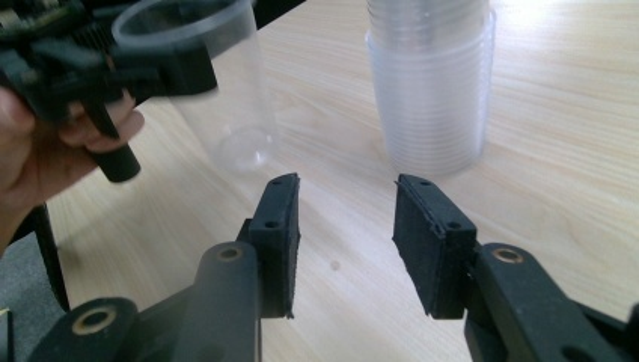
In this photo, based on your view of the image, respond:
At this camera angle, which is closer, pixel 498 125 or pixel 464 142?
pixel 464 142

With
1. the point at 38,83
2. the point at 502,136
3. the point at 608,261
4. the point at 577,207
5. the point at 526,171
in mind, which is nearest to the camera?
the point at 38,83

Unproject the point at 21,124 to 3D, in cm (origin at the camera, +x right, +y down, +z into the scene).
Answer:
(-14.9, -2.8, 16.4)

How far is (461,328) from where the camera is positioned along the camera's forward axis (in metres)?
0.16

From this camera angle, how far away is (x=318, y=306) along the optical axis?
18.9cm

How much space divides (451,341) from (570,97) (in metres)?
0.21

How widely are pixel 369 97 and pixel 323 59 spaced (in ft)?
0.38

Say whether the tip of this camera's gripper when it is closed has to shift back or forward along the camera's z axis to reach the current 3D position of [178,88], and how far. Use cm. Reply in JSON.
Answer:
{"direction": "forward", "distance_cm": 3.2}

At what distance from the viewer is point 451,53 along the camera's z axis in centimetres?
16.6

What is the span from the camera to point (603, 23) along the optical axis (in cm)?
29.2

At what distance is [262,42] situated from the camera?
1.618 ft

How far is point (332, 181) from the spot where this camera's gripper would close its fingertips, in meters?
0.14

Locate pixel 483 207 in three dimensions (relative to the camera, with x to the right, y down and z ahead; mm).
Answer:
(102, 17, 202)

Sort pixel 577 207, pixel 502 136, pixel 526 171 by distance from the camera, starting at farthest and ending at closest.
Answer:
pixel 502 136 → pixel 526 171 → pixel 577 207

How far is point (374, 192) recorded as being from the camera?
0.771ft

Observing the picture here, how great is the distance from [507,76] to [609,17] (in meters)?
0.12

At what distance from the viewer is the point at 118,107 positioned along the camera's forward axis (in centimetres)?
20.2

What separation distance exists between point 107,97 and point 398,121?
0.16 meters

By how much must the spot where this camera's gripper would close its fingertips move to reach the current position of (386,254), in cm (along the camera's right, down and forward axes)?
(3.2, 3.8, 8.7)

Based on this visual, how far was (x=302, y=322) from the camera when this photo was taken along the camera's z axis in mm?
186

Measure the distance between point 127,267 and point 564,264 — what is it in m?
0.29

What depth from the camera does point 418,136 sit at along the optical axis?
0.680 ft

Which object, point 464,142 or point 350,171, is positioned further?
point 350,171

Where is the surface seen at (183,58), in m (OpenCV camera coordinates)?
(-0.057, -0.051, 0.136)

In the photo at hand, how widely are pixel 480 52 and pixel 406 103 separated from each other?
46 millimetres

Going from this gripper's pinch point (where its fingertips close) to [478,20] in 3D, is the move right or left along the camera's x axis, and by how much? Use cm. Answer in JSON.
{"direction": "right", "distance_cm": 7.1}

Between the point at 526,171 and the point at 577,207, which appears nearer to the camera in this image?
the point at 577,207
